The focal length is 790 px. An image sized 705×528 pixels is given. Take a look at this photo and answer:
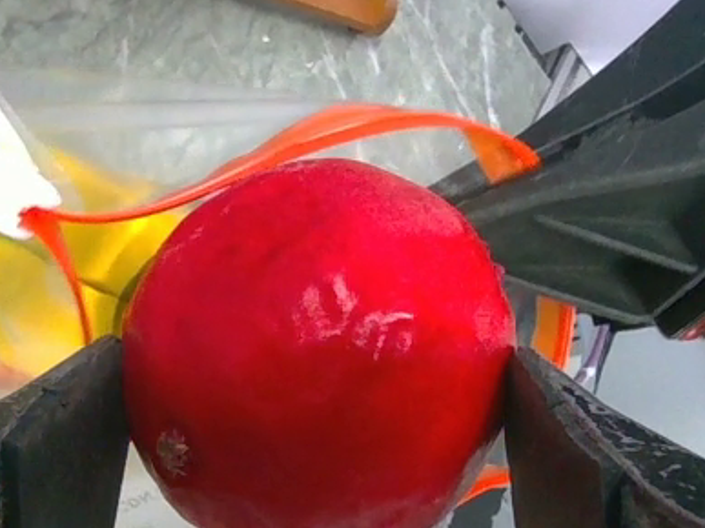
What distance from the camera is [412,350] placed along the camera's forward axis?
120 millimetres

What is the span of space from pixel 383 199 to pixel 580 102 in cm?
8.1

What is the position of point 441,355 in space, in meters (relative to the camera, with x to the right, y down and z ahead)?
(0.014, 0.014, 0.122)

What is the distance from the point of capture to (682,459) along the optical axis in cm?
9.0

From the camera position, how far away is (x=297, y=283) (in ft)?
0.390

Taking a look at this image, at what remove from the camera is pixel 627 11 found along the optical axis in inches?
28.23

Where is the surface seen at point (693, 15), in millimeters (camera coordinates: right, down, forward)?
(79, -58, 181)

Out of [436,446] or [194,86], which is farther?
[194,86]

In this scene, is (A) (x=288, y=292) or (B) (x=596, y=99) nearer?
(A) (x=288, y=292)

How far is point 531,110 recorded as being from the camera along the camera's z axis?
0.691 metres

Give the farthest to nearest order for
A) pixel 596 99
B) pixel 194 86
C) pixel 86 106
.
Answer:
pixel 194 86
pixel 86 106
pixel 596 99

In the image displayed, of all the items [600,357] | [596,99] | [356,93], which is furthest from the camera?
[600,357]

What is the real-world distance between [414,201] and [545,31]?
2.268 ft

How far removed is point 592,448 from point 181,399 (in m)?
0.061

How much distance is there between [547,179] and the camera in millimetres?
181

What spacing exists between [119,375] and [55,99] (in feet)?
0.981

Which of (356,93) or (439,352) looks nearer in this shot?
(439,352)

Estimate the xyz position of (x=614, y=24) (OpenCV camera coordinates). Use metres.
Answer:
(0.246, -0.224, 0.733)

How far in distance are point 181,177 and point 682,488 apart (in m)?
0.378

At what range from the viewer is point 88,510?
113 mm

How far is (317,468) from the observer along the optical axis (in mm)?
119

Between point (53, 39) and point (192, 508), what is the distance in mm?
334

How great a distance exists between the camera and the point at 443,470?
0.126m
